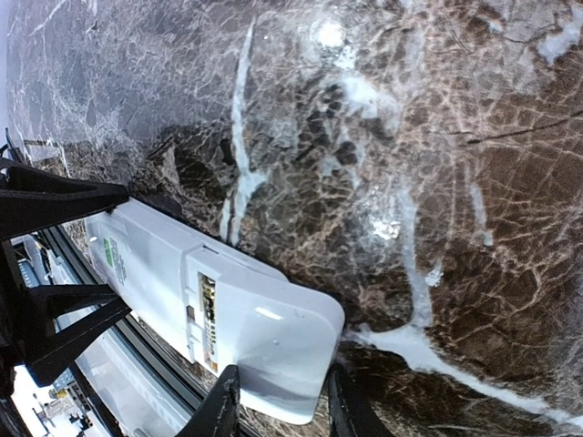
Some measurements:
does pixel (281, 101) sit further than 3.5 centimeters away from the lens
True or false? true
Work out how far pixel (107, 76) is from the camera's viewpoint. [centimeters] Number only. 12.9
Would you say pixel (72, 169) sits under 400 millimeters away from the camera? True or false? true
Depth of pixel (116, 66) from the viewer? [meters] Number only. 0.122
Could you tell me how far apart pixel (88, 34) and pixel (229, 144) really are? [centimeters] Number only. 13.2
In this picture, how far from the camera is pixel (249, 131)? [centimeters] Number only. 8.7
